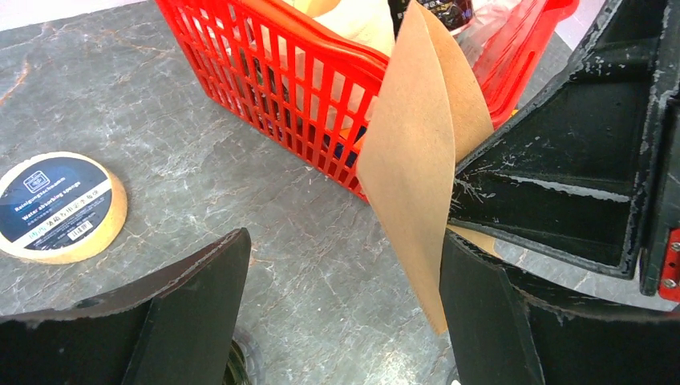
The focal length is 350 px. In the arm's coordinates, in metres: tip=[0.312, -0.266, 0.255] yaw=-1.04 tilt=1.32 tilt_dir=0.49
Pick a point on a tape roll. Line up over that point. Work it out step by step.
Tape roll: at (62, 194)
Going straight down, the gripper lands at: (310, 307)
Gap right in the picture ≈ -0.243 m
Gap up in the picture ≈ 0.093 m
Picture right, in the arm's axes = (cos(yaw), sin(yaw)) = (cos(-1.04), sin(-1.04)) = (0.506, -0.862)
Picture up, in the arm's axes = (-sin(yaw), cos(yaw)) = (0.862, 0.506)
Move = gap right * picture right + gap up * picture up = -0.243 * (0.506, -0.862) + 0.093 * (0.862, 0.506) = (-0.043, 0.257) m
New position = tip + move = (0.312, -0.266) + (-0.043, 0.257) = (0.269, -0.009) m
Length of the move = sqrt((-0.043)^2 + 0.257^2) = 0.261 m
Lined up before moving (within 0.02 m)? 0.261 >= 0.02, so no
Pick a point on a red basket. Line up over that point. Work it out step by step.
Red basket: at (286, 74)
Going straight down, the gripper lands at: (310, 307)
Gap right in the picture ≈ -0.034 m
Gap up in the picture ≈ 0.153 m
Picture right, in the arm's axes = (cos(yaw), sin(yaw)) = (cos(-1.04), sin(-1.04)) = (0.506, -0.862)
Picture up, in the arm's axes = (-sin(yaw), cos(yaw)) = (0.862, 0.506)
Move = gap right * picture right + gap up * picture up = -0.034 * (0.506, -0.862) + 0.153 * (0.862, 0.506) = (0.115, 0.107) m
New position = tip + move = (0.312, -0.266) + (0.115, 0.107) = (0.427, -0.159) m
Length of the move = sqrt(0.115^2 + 0.107^2) = 0.157 m
Lined up before moving (within 0.02 m)? 0.157 >= 0.02, so no
